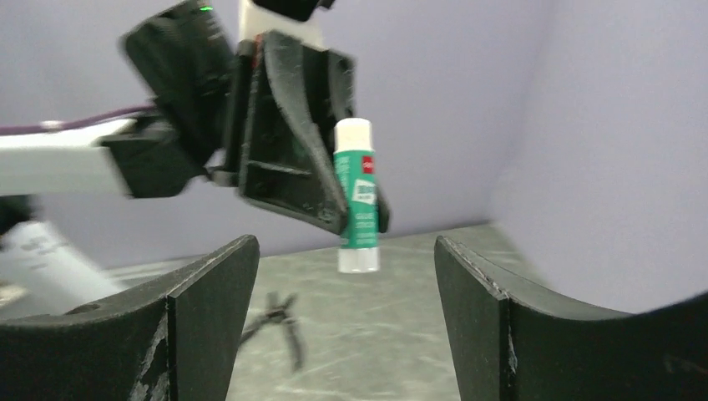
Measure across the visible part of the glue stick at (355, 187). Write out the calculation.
Actual span ≈ 7.6 cm
Endpoints: (353, 118), (359, 272)
Span in pixels = √((359 - 353)² + (272 - 118)²) = 154 px
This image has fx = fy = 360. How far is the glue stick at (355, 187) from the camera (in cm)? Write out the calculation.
Depth = focal length · actual span / span in pixels = 360 · 7.6 / 154 = 17.8 cm
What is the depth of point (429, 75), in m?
0.71
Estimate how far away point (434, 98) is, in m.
0.74
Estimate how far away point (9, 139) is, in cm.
30.8
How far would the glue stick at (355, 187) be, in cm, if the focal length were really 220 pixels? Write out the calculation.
Depth = focal length · actual span / span in pixels = 220 · 7.6 / 154 = 10.9 cm
